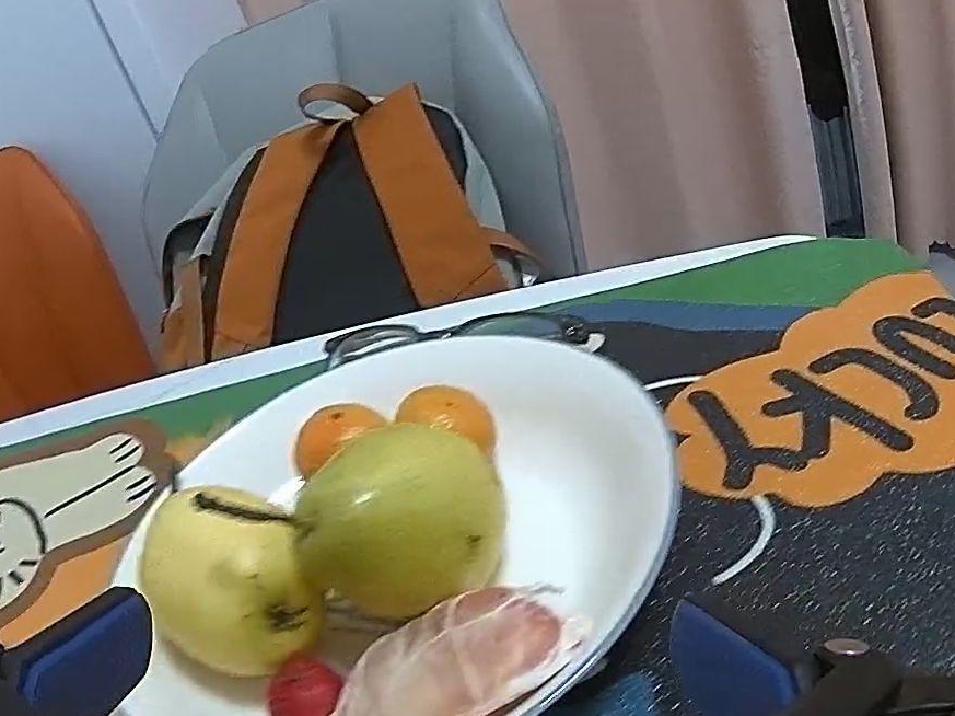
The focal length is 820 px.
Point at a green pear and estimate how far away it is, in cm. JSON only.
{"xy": [404, 515], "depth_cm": 22.5}
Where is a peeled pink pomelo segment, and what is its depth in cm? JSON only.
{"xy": [477, 653], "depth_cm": 21.4}
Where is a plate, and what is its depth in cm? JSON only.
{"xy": [586, 450], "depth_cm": 28.4}
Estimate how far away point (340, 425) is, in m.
0.317
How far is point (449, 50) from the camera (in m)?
0.707
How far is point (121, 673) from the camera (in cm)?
11.3
